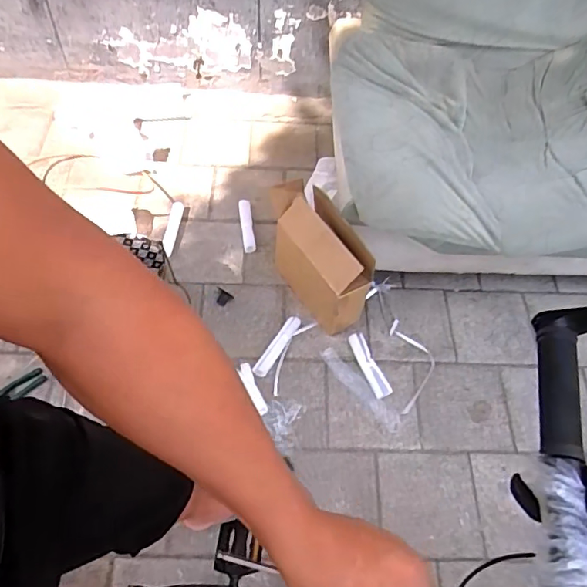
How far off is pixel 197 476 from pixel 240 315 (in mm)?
1128

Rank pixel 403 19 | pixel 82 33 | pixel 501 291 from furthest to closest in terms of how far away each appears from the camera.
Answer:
pixel 82 33 → pixel 501 291 → pixel 403 19

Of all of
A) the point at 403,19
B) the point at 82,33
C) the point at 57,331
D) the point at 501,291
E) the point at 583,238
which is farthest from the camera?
the point at 82,33

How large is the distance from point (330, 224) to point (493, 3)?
2.454 ft

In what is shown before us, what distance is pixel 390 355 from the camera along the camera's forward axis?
1409 mm

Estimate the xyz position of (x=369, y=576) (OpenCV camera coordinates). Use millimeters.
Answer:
(51, 190, 331)

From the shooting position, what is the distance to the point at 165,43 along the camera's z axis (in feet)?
5.695

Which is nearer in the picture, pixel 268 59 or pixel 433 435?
pixel 433 435

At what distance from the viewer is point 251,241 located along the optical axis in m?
1.576

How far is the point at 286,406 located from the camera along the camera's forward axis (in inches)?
51.56

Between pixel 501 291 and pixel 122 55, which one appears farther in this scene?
pixel 122 55

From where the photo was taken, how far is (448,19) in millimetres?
1354

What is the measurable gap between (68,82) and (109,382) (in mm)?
1885

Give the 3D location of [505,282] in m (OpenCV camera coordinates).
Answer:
(0.659, -0.033, 1.535)

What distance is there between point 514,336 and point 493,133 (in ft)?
1.936

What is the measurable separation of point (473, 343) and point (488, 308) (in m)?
0.140

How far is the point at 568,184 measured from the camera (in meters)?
1.269

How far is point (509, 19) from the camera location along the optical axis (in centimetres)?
137.4

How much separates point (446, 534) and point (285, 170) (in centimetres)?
123.4

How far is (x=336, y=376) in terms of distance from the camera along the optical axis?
1.369m

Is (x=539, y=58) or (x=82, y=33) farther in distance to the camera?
(x=82, y=33)

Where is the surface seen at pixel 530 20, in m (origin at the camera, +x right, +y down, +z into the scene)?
(0.664, -0.765, 1.383)

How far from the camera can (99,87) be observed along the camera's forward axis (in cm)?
183.0
